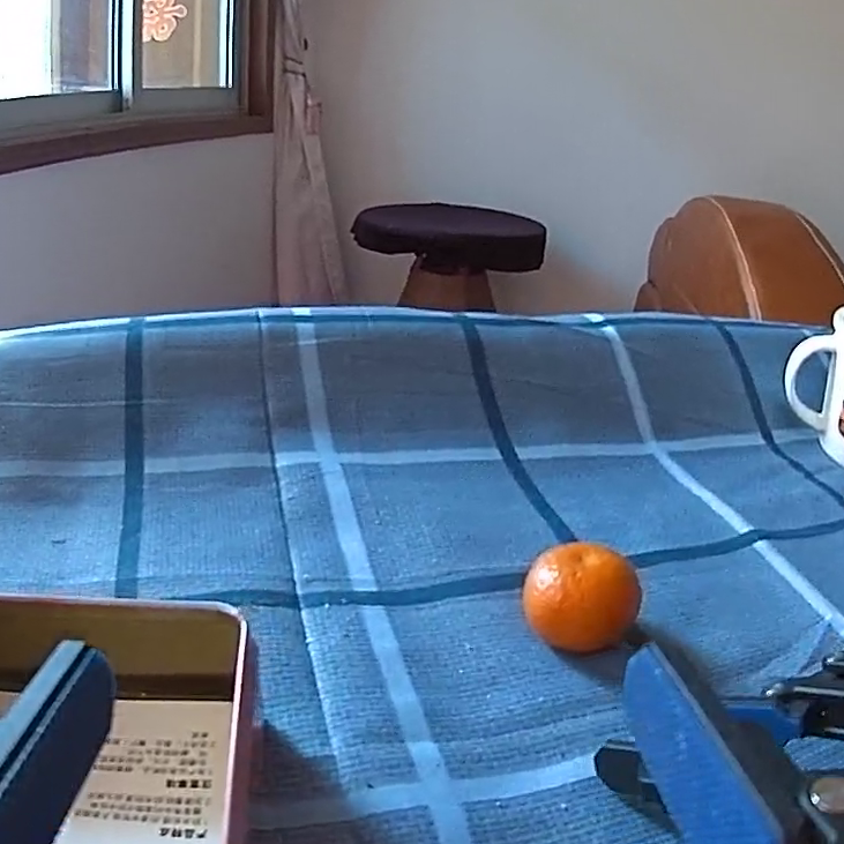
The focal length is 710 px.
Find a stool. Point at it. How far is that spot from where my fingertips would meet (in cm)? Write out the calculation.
Where the fingertips would meet: at (364, 641), depth ~ 13.1 cm
Stool: at (458, 243), depth ~ 196.9 cm
Forward = object depth - fingertip depth = 196.9 - 13.1 = 183.8 cm
Right of the fingertips ~ 27.1 cm
Down from the fingertips ~ -65.7 cm
Total distance = sqrt(forward**2 + right**2 + down**2) = sqrt(183.8**2 + 27.1**2 + (-65.7)**2) = 197.1 cm
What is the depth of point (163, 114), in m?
1.730
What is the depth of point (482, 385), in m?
0.427
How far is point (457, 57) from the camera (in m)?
2.191
